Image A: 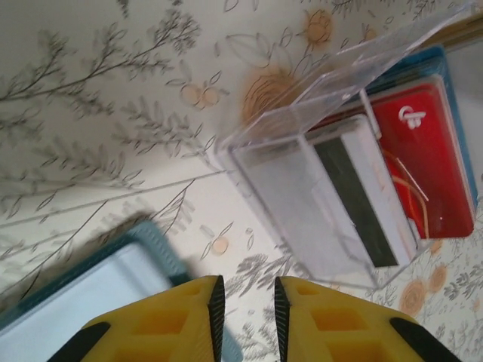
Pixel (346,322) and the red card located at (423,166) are nine centimetres apart.
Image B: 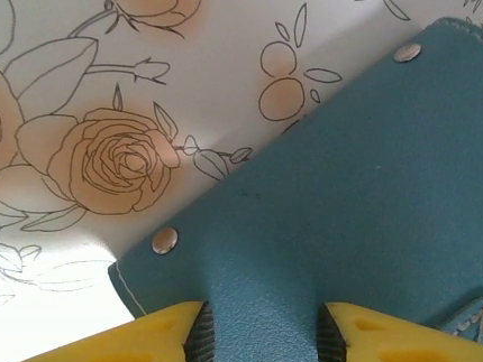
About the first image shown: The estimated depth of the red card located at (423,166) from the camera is thirteen centimetres.
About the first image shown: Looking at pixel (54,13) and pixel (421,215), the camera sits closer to pixel (54,13).
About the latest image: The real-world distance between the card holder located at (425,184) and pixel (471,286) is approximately two centimetres.
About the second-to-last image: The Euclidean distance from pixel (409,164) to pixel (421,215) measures three centimetres.
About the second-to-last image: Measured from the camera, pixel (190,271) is fifteen centimetres away.
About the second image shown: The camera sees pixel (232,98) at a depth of eleven centimetres.
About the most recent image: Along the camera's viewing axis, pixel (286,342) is ten centimetres out.
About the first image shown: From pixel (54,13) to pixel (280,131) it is ten centimetres.
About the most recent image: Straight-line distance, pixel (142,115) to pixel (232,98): two centimetres.
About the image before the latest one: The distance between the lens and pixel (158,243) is fourteen centimetres.
